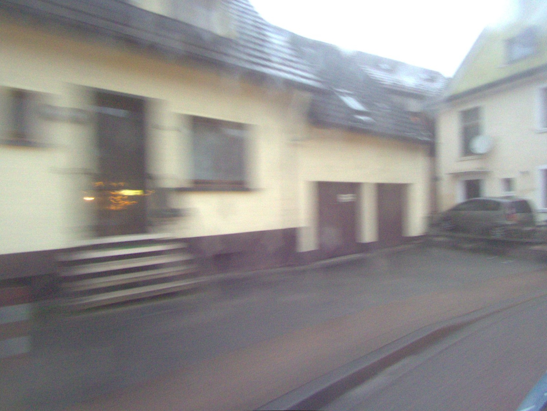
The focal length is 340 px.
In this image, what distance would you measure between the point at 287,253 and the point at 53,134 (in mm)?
4848

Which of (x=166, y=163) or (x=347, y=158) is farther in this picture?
(x=347, y=158)

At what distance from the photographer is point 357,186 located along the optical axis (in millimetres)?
9639

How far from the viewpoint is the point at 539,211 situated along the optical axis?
1375 cm

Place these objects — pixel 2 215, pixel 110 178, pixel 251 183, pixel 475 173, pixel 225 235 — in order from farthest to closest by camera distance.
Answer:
pixel 475 173 > pixel 251 183 > pixel 225 235 > pixel 110 178 > pixel 2 215

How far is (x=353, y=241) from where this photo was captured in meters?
9.53

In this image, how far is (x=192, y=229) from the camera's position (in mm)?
6371

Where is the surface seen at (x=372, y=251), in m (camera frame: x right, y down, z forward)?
(2.85, 1.26, 9.67)

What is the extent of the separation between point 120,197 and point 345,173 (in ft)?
18.3

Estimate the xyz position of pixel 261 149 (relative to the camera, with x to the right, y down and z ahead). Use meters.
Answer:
(-0.27, -1.17, 7.32)

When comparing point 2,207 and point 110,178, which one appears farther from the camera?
point 110,178

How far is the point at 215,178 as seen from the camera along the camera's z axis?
680 cm

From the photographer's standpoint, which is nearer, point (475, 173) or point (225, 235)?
point (225, 235)

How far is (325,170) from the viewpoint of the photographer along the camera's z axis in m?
8.57

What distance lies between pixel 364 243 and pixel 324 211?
6.05ft

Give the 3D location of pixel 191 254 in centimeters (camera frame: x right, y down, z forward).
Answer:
(-150, 87, 630)

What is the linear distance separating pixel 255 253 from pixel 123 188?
2.84 meters

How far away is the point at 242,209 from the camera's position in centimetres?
705

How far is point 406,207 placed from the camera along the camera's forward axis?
37.0 feet

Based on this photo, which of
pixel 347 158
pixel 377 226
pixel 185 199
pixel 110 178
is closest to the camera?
pixel 110 178

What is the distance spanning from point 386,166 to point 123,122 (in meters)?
7.40

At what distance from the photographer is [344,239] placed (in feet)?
30.3

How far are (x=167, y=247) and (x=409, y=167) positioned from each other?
8.40 metres
